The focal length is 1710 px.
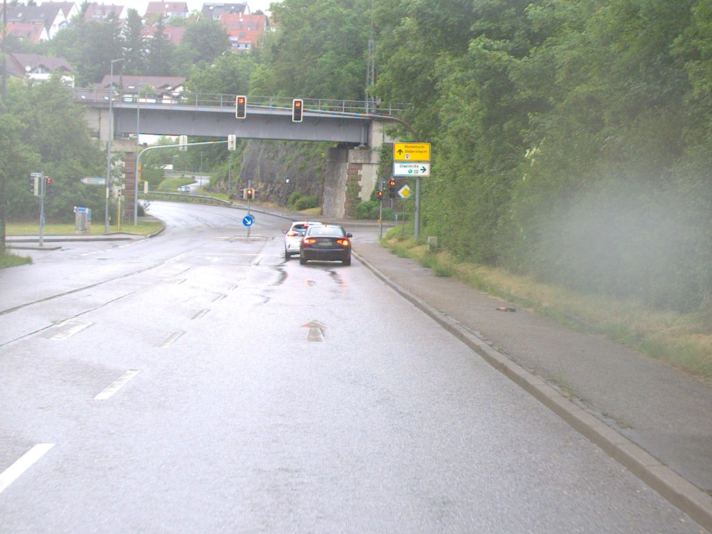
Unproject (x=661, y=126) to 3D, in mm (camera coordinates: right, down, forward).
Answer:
(5090, -2330, 28569)

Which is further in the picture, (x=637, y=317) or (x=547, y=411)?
(x=637, y=317)

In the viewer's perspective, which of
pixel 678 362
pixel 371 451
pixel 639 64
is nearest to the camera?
pixel 371 451

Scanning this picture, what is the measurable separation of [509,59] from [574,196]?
5091 mm

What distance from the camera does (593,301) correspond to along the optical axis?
29576mm

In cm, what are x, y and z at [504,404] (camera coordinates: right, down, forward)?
(124, 115, 1442)

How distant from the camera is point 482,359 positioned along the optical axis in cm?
1896

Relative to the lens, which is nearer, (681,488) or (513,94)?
(681,488)

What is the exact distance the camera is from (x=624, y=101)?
3409 centimetres

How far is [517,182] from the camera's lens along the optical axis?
46.4 meters

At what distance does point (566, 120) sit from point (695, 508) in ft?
100.0

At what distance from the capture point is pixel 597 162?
34.8 meters

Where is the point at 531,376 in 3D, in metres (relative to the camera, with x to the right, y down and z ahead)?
(1.66, 1.03, 16.22)

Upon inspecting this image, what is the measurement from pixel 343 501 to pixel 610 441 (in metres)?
3.10

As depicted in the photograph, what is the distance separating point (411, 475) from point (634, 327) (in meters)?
13.6

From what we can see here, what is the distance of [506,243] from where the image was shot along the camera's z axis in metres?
48.6

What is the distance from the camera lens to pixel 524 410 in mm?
13890

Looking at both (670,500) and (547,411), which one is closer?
(670,500)

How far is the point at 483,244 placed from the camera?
176 ft

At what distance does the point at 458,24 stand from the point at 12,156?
15.1 meters

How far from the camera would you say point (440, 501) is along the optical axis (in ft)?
30.9

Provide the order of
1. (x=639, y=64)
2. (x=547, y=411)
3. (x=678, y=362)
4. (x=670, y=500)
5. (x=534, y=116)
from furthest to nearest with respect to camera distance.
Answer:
(x=534, y=116), (x=639, y=64), (x=678, y=362), (x=547, y=411), (x=670, y=500)

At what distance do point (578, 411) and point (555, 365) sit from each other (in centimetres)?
392
